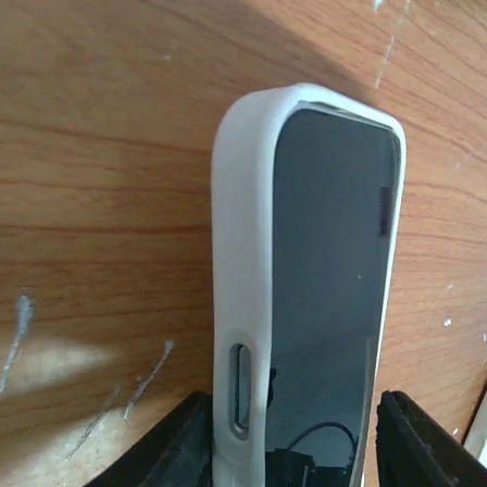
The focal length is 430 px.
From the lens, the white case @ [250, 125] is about 73 mm away.
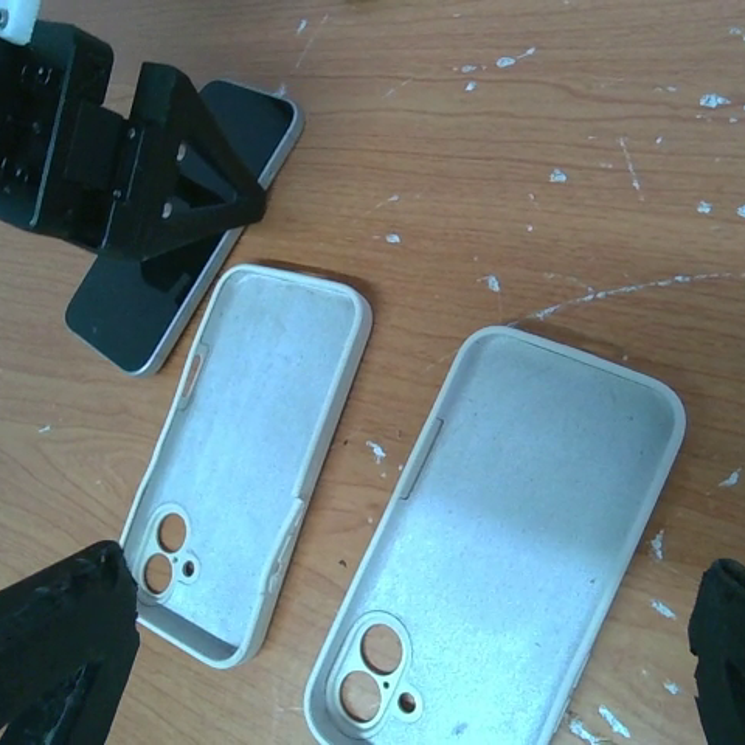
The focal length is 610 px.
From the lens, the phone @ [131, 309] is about 281 mm away.
